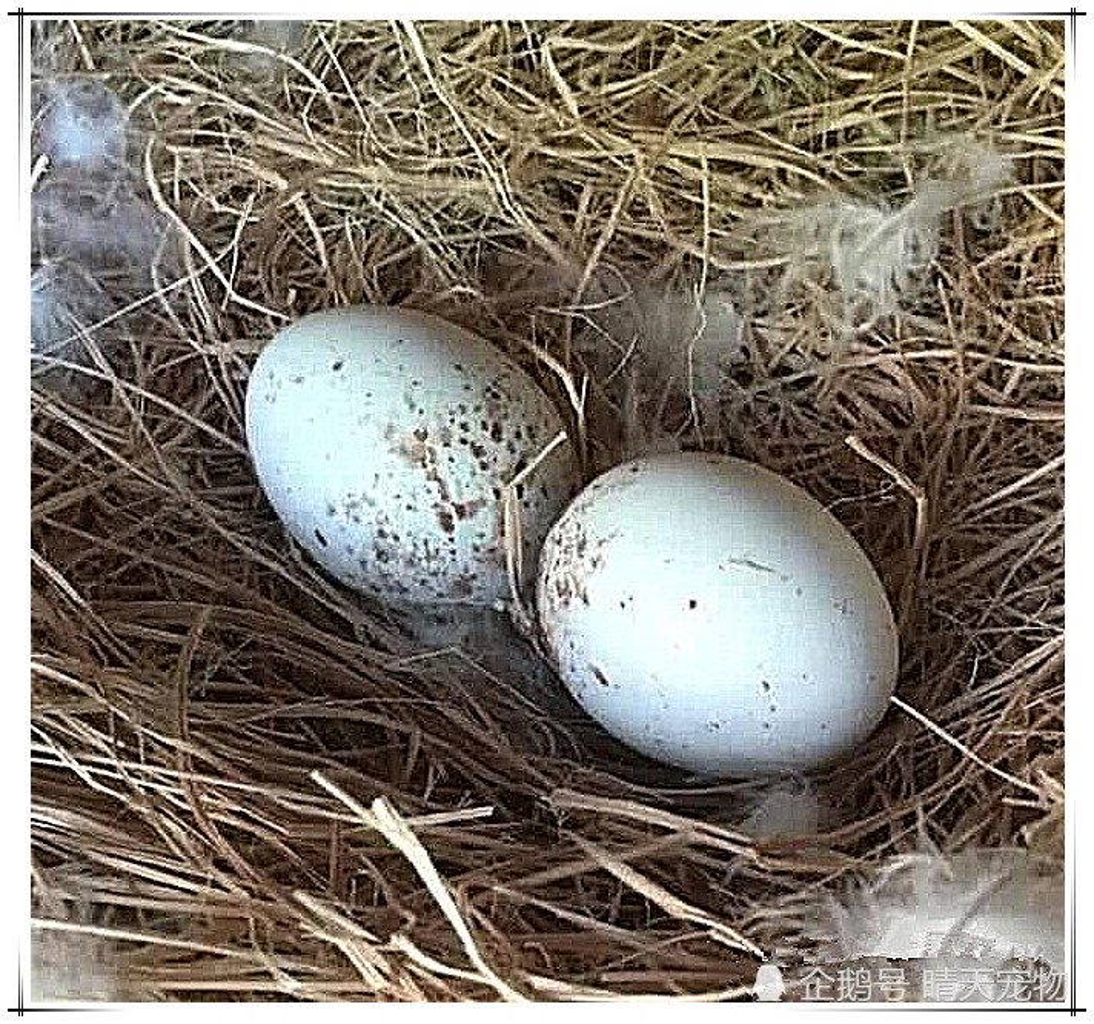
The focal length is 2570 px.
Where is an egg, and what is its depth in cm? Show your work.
Pixel: (715, 618)
Edges: (552, 526), (884, 711)
Span in pixels = √((884 - 552)² + (711 - 526)²) = 380 px
True span ≈ 3.8 cm
Distance = focal length × true span / span in pixels = 2570 × 3.8 / 380 = 25.7 cm
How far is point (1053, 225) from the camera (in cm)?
26.8
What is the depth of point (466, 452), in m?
0.270
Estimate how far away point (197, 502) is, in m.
0.279
